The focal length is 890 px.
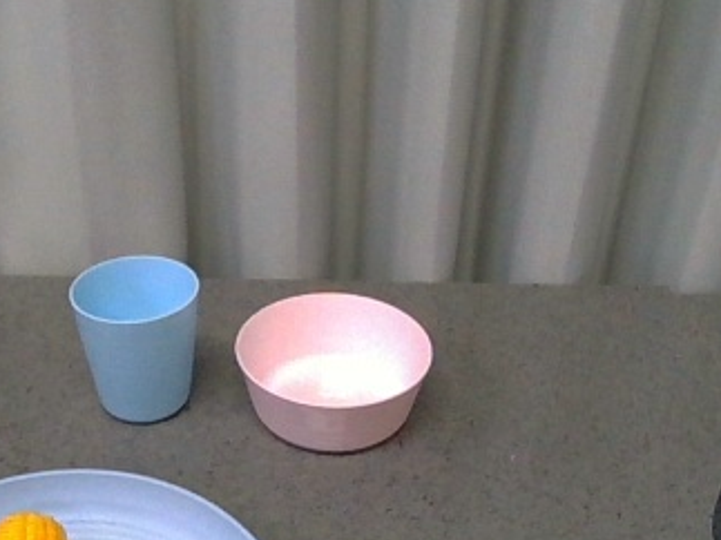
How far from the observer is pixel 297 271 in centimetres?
70.6

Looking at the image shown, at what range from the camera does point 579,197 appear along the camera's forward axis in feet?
2.278

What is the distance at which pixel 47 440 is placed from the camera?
51.9 centimetres

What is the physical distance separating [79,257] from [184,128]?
136 mm

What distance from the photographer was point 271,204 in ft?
2.229

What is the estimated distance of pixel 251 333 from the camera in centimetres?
56.5

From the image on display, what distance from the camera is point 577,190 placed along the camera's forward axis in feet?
2.268

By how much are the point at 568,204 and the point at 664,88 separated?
0.109 m

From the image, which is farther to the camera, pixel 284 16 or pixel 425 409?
pixel 284 16

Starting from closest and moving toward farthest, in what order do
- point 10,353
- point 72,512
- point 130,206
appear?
point 72,512 → point 10,353 → point 130,206

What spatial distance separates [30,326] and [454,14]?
1.219ft

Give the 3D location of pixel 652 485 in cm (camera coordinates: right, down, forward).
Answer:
(16.3, 12.2, 51.8)

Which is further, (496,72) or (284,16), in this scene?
(496,72)

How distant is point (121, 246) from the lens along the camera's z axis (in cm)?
68.0

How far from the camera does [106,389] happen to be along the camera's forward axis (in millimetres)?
524

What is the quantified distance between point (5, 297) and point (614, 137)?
0.473 metres

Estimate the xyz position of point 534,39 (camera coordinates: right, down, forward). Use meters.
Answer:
(0.123, -0.166, 0.659)

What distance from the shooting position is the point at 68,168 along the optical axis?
25.53 inches

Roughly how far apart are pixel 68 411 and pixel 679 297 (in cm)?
46.5

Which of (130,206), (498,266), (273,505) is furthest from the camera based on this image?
(498,266)

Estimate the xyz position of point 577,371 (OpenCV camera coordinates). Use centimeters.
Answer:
(14.4, 6.9, 61.7)

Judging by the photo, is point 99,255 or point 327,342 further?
point 99,255

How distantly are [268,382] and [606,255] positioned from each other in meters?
0.322
